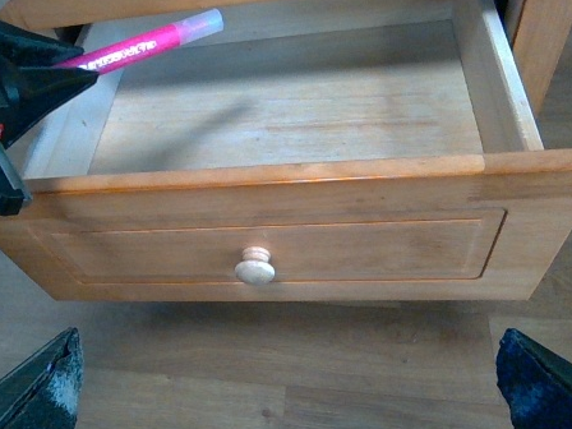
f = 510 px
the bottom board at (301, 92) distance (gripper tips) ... 15.6 inches
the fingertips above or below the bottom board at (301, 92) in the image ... below
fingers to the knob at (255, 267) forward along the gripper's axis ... 7.2 inches
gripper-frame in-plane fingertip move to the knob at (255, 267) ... right by 0.1 inches and down by 4.3 inches
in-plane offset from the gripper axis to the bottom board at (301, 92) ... right by 1.9 inches and down by 2.2 inches
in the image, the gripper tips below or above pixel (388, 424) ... above
